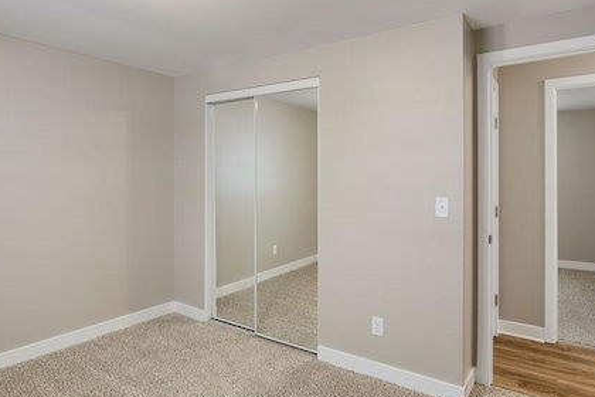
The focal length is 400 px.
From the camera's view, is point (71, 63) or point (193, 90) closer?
point (71, 63)

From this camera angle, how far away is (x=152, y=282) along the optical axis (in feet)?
12.8

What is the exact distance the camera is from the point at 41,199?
117 inches

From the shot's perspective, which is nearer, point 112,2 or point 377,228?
point 112,2

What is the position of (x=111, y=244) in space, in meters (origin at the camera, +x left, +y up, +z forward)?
(1.68, -0.41, 3.49)

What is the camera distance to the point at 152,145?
381 centimetres

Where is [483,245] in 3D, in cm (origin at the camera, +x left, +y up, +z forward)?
(-124, -31, 285)

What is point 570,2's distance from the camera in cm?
240

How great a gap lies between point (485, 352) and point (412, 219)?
1049mm

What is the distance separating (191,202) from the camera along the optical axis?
13.0ft

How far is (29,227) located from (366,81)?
2738mm

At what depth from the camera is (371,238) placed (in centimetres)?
292

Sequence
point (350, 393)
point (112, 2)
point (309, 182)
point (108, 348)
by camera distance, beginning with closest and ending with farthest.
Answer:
point (112, 2)
point (350, 393)
point (108, 348)
point (309, 182)

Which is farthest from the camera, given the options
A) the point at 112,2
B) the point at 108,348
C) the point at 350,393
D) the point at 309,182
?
the point at 309,182

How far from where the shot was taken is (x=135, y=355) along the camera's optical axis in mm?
3093

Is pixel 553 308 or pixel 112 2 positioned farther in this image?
pixel 553 308

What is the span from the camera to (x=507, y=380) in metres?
2.99

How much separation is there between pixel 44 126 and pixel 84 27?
34.6 inches

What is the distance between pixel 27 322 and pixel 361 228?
2602 mm

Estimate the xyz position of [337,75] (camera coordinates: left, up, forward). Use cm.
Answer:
(-29, 93, 301)

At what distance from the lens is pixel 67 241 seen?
316 centimetres

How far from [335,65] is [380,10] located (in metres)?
0.64

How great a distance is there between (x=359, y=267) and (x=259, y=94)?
5.52ft
